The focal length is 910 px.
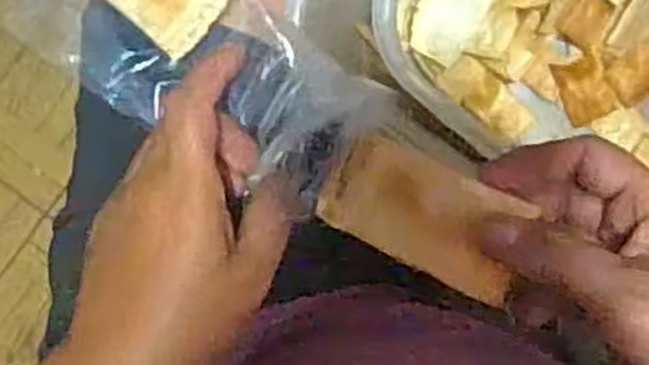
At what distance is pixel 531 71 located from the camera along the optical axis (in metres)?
0.67

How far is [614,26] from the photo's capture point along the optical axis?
0.65 m

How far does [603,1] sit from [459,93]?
0.388 ft

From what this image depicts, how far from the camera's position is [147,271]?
0.36 meters

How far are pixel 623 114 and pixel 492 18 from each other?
132 mm

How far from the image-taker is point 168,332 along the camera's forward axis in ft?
1.17

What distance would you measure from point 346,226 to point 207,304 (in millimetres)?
66

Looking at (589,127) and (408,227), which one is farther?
(589,127)

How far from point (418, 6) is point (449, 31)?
3.7 centimetres

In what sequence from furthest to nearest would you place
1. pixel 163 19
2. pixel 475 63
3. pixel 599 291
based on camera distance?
1. pixel 475 63
2. pixel 163 19
3. pixel 599 291

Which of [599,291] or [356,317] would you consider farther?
[356,317]

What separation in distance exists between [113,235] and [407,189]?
122 mm

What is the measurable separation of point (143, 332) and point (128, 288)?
0.02 meters

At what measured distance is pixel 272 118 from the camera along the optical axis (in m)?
0.42

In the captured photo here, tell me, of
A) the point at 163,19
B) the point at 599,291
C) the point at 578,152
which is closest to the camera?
the point at 599,291

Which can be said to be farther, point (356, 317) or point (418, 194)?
point (356, 317)

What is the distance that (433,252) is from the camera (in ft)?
1.21

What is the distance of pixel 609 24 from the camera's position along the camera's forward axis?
0.65 meters

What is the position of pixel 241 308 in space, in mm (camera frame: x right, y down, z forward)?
(-34, 52, 379)

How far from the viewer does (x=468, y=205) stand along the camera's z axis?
374mm

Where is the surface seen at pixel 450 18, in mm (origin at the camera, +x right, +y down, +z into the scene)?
(91, -118, 651)

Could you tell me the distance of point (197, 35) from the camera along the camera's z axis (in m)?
0.43

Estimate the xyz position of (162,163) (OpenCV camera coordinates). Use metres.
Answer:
(-0.065, -0.008, 0.360)
